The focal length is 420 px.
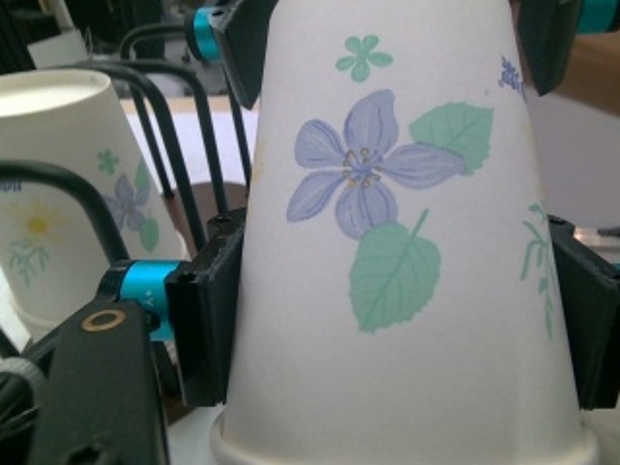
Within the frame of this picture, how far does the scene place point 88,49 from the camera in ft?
9.197

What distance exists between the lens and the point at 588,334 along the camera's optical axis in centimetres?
6.7

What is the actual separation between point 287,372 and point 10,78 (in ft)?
0.577

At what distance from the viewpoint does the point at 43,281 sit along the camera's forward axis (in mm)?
163

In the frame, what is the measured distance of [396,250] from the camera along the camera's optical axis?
62 millimetres

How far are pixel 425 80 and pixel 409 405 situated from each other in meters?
0.049

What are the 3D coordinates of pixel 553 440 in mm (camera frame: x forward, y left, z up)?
(57, -35, -30)

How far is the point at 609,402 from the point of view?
0.218ft

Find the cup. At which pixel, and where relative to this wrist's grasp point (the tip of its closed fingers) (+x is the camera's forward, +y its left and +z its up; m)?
[392,241], offset (-0.050, 0.007, 0.006)

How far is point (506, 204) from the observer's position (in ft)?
0.208

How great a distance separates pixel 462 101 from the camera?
0.215ft

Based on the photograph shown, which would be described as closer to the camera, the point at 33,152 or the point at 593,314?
the point at 593,314

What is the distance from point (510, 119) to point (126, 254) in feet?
0.416

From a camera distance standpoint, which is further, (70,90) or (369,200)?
(70,90)

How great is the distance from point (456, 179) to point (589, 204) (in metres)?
1.359

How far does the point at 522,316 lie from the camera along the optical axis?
60 mm

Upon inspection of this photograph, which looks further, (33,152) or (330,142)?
(33,152)

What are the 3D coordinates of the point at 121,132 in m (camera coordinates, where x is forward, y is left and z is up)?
(0.163, 0.070, 0.037)
